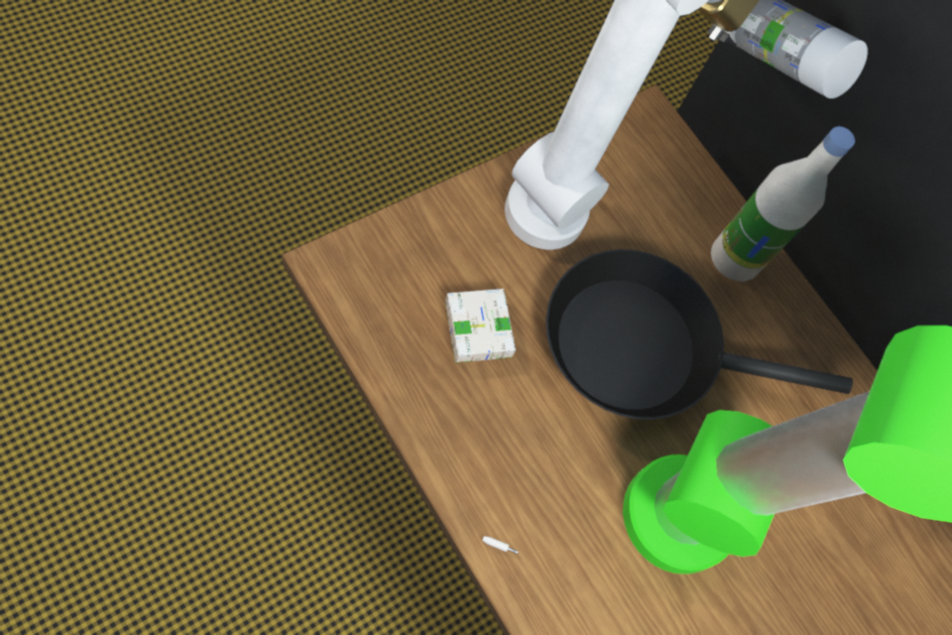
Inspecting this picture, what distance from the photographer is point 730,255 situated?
1346 mm

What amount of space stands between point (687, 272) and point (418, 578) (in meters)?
0.936

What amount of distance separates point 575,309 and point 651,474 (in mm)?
247

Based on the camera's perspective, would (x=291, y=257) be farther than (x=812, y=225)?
No

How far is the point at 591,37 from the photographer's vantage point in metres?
2.622

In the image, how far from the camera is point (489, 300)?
50.25 inches

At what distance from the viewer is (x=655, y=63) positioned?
103.28 inches

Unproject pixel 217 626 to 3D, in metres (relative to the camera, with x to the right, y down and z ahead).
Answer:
(-0.494, 0.591, 1.877)

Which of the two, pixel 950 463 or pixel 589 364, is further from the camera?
pixel 589 364

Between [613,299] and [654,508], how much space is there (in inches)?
11.63

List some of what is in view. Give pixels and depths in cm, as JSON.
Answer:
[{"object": "box", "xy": [479, 325], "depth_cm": 125.9}, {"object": "bottle", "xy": [778, 209], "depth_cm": 122.1}]

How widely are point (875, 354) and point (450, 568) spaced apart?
93.4 cm

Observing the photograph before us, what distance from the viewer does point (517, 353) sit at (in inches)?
50.46

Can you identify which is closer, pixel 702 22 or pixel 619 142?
pixel 619 142

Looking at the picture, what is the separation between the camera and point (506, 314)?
1.272 meters

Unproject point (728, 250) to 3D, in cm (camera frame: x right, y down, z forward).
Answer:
(34.6, -9.2, 134.5)

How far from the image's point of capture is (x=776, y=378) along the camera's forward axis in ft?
4.184

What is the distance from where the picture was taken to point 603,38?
3.413ft
